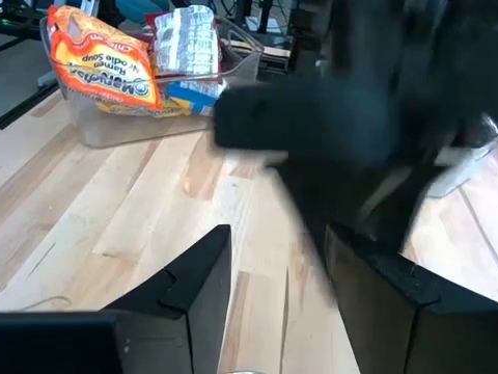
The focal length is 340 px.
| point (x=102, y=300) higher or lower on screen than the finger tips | Lower |
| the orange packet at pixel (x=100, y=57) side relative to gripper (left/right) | Left |
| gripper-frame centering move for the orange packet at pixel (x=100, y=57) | Left by 18.7 cm; up by 5.8 cm |
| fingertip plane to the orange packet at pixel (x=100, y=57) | 31.2 cm |
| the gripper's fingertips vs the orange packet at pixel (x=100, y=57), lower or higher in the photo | Lower |
